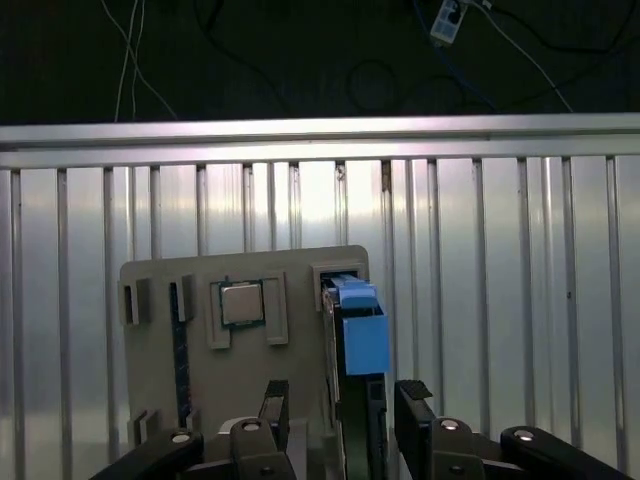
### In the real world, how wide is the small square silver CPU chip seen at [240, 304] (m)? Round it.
approx. 0.03 m

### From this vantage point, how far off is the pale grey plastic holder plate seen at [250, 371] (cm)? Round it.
approx. 33 cm

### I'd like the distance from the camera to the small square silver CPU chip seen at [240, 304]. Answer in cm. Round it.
approx. 32 cm

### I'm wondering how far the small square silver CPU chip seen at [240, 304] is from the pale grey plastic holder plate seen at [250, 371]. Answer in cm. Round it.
approx. 6 cm

